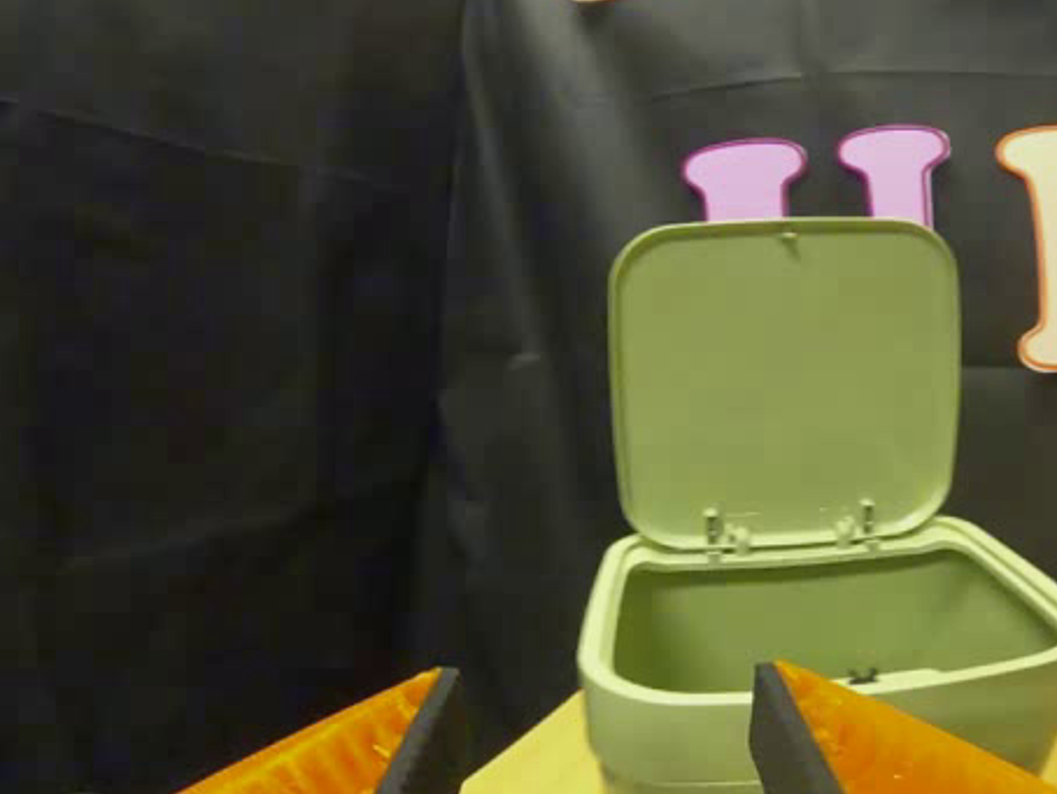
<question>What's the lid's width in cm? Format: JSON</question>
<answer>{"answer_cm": 19.1}</answer>
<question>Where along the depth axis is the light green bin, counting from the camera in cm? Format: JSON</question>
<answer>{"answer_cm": 38.8}</answer>
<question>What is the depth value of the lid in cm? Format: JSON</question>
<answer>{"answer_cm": 37.5}</answer>
